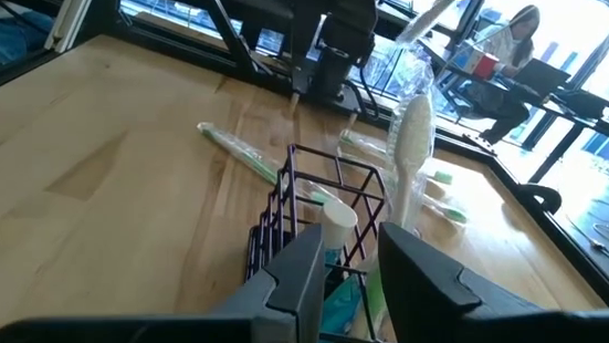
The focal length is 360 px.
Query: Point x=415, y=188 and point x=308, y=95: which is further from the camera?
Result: point x=308, y=95
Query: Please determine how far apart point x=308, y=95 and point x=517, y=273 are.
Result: about 15.9 inches
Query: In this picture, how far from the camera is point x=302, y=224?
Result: about 13.8 inches
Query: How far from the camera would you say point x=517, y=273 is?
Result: about 16.5 inches
